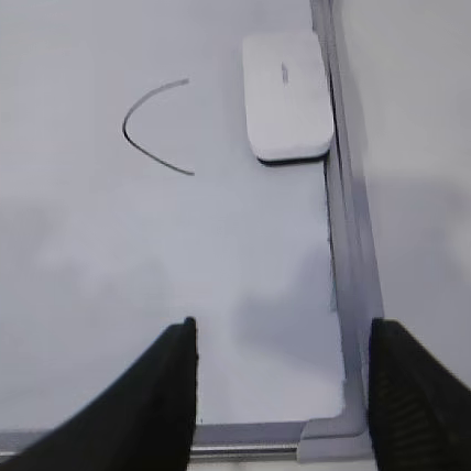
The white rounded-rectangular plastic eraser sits 0.395 metres from the camera.
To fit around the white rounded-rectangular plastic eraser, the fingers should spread 0.060 metres.
